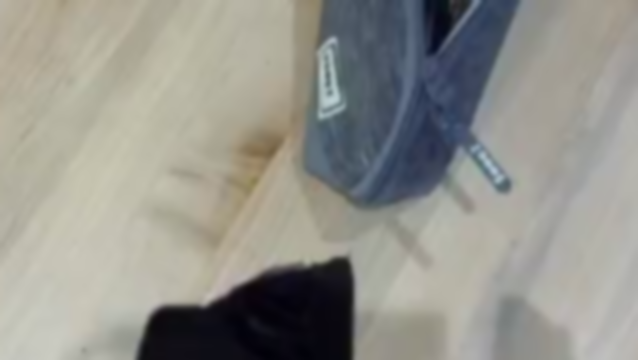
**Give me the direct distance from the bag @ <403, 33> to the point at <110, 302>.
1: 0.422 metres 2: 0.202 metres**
2

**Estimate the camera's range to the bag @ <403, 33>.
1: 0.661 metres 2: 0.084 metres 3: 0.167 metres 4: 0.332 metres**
4

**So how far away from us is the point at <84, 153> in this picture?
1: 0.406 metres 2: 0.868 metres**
1

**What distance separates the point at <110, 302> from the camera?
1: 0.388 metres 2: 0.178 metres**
1

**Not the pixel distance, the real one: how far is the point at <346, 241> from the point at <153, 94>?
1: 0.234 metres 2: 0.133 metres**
2

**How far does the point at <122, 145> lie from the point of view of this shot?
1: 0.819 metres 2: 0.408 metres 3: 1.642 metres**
2

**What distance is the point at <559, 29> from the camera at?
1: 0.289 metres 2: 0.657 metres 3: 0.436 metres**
3

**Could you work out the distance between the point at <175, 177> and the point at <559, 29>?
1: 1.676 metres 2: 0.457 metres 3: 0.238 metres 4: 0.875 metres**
3

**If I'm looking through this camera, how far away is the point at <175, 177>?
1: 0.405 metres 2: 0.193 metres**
1

